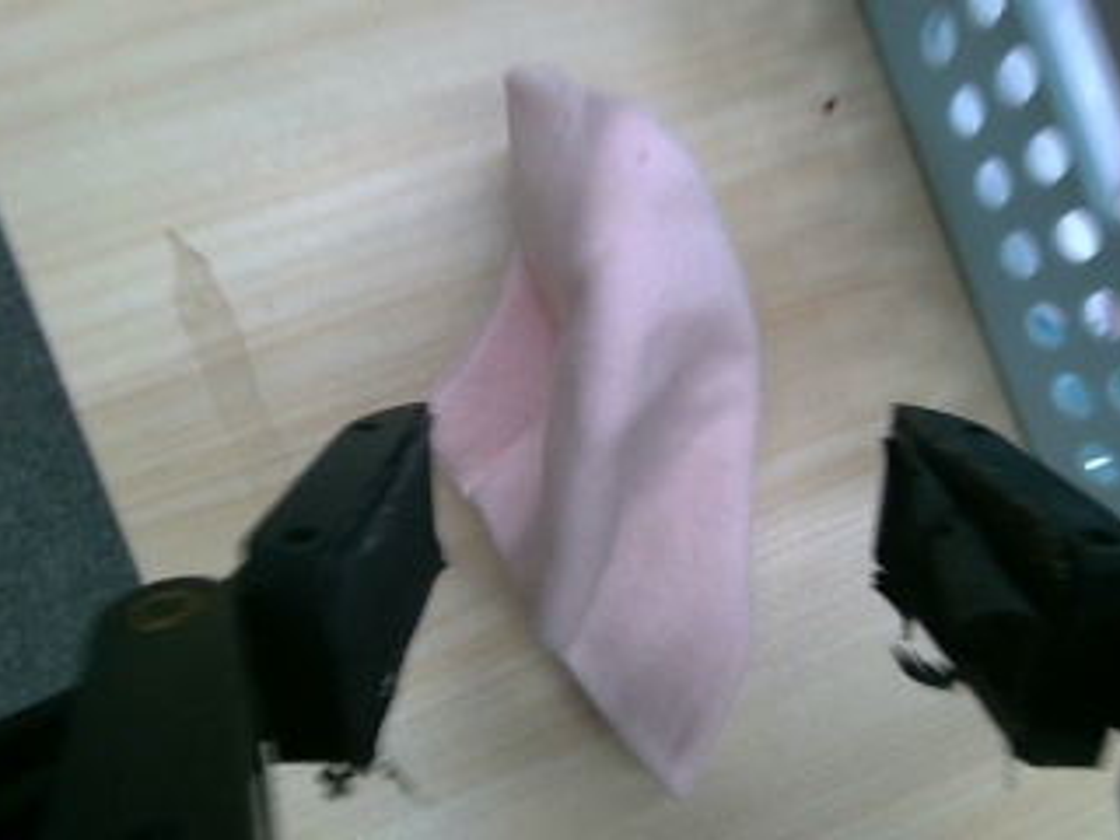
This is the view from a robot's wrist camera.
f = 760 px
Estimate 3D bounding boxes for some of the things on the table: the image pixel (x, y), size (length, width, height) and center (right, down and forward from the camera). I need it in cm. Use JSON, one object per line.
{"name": "pink cloth", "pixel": [600, 425], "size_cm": [14.5, 6.8, 2.1], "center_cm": [0.8, 0.6, 15.3]}

